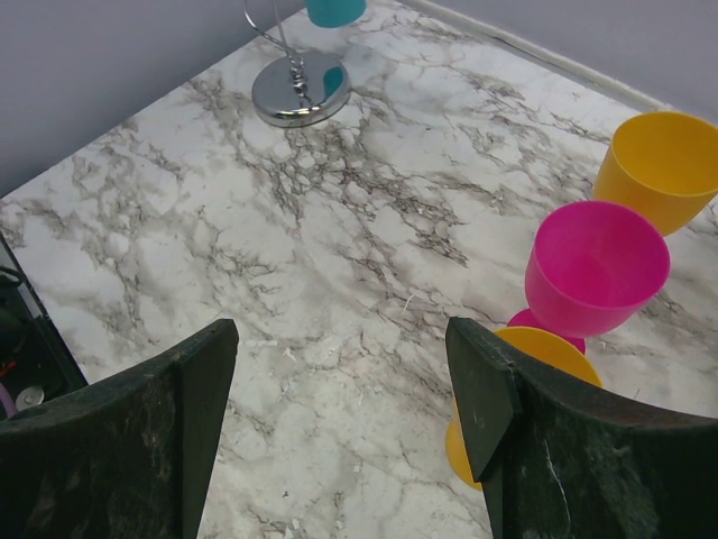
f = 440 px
When the spot at (312, 453) and the spot at (119, 367) are compared by distance to the camera, the closer is the spot at (312, 453).
The distance from the camera to the spot at (257, 98) exceeds that to the spot at (565, 151) by 100 mm.
Between the spot at (364, 410) and the spot at (475, 374), the one lying at greater depth is the spot at (364, 410).
The camera's distance to the spot at (12, 236) comes out to 586 mm.
